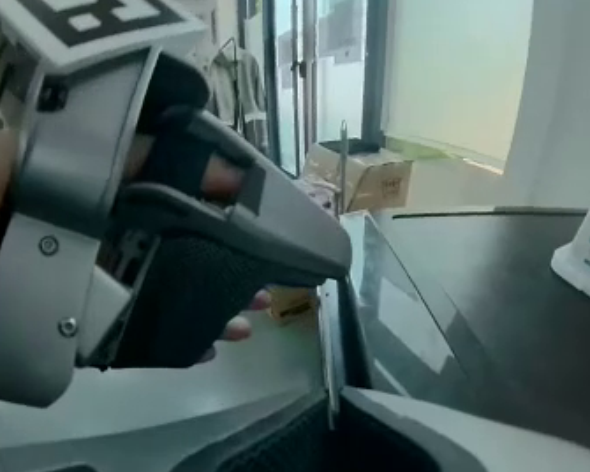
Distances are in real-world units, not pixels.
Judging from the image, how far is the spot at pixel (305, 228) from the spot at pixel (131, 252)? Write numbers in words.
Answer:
three inches
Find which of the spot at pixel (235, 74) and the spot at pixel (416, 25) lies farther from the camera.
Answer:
the spot at pixel (235, 74)
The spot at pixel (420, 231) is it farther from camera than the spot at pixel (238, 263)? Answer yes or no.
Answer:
yes
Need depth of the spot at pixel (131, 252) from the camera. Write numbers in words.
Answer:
four inches
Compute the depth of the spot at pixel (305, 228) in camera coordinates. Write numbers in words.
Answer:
four inches
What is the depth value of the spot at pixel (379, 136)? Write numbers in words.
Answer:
fifty-eight inches
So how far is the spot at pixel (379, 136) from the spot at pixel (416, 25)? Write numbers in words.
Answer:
twenty-five inches
